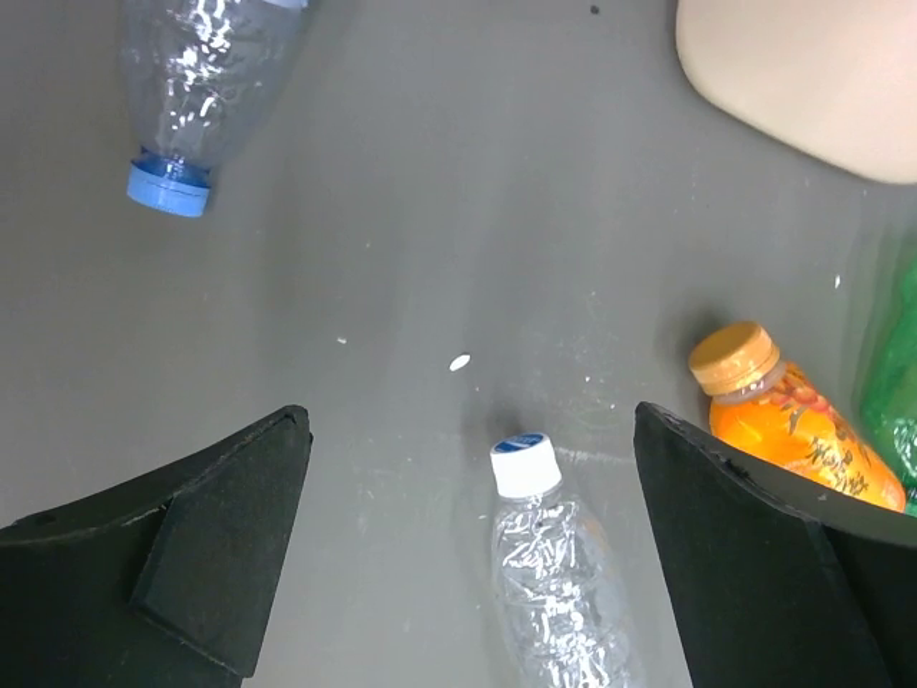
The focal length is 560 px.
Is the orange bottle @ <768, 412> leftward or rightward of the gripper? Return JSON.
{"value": "right"}
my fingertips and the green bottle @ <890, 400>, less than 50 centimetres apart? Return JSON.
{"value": true}
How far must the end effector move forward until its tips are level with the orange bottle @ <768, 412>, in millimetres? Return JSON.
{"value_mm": 66}
